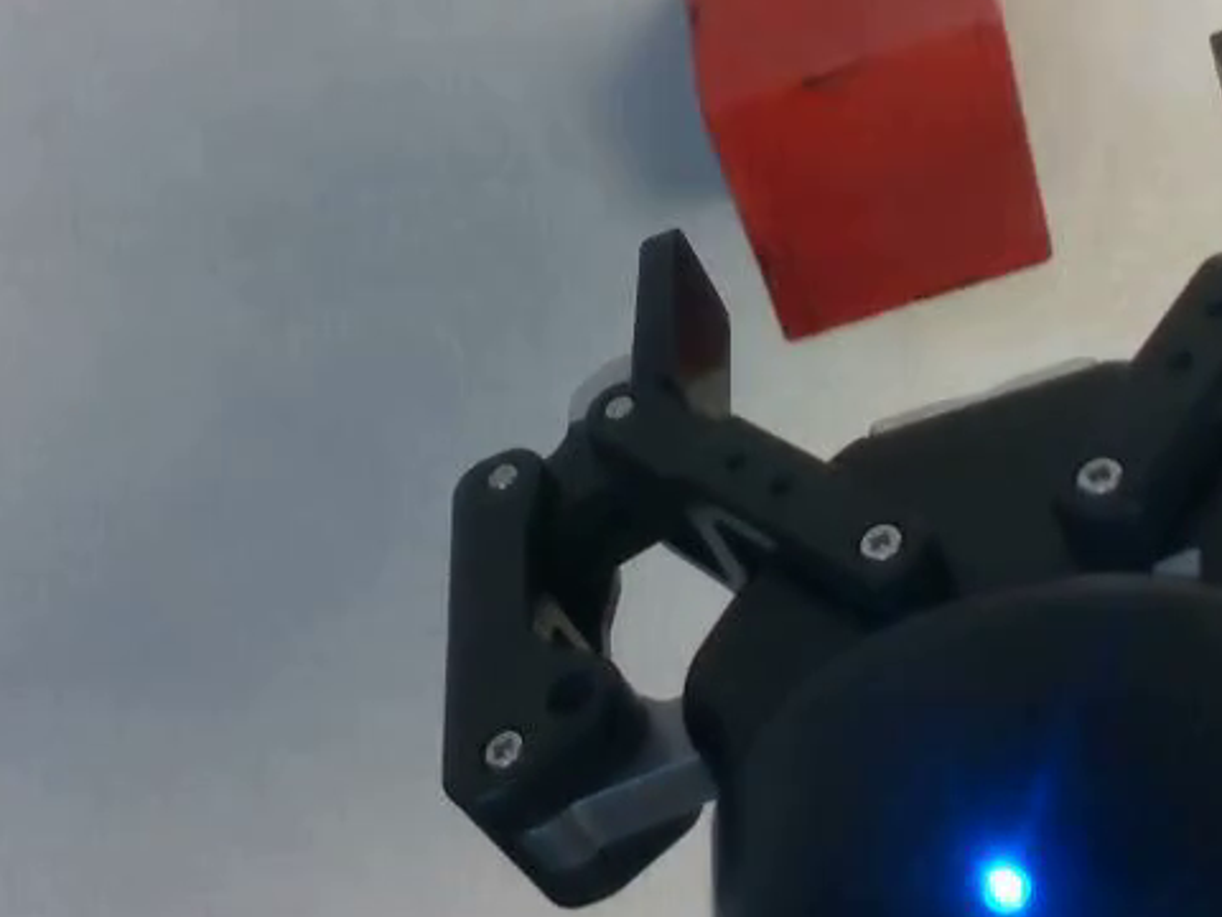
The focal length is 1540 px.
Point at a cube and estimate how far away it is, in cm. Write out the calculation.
Position in the image: (864, 100)
Edges: (721, 163), (1011, 66)
Apparent span = sqrt((1011 - 721)^2 + (163 - 66)^2) = 306 px
Actual span: about 4.7 cm
Distance from the camera = focal length * actual span / apparent span = 1540 * 4.7 / 306 = 23.7 cm
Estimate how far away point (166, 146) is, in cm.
28.9
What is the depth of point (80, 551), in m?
0.349
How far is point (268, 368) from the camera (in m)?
0.322
